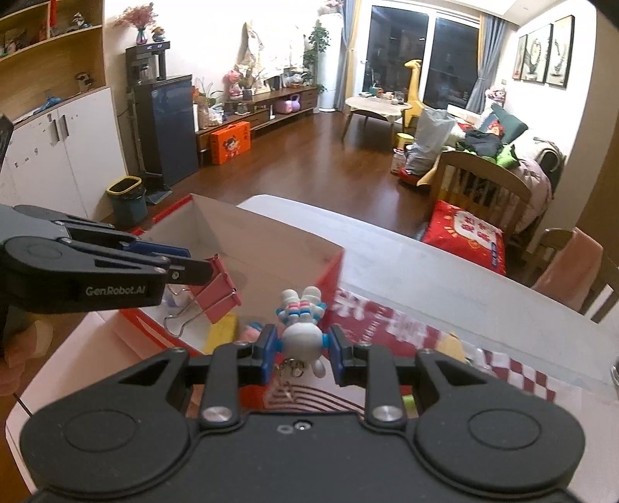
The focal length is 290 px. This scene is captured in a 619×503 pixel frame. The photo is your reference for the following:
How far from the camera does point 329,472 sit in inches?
1.62

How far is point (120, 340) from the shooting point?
351mm

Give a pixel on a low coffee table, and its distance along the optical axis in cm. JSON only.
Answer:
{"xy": [371, 106], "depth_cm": 294.9}

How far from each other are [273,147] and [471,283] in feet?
9.22

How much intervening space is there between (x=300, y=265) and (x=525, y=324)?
0.44 metres

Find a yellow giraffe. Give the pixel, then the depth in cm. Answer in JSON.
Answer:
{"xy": [412, 85], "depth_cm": 366.9}

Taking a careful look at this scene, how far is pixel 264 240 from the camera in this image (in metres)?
0.44

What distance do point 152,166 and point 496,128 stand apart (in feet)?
10.67

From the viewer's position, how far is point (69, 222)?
148 millimetres

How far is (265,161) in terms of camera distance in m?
2.62

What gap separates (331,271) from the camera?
35.0cm

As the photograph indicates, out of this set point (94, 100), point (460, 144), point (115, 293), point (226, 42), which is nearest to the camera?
point (115, 293)

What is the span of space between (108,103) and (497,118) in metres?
3.81

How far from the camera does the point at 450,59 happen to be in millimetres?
3176

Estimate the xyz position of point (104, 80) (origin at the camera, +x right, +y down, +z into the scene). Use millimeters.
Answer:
(-1328, -1225, 1278)

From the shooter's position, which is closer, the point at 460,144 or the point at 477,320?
the point at 477,320

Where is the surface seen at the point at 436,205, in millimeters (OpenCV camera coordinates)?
(590, -262, 1165)

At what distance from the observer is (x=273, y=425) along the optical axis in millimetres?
54

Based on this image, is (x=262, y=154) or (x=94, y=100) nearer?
(x=94, y=100)
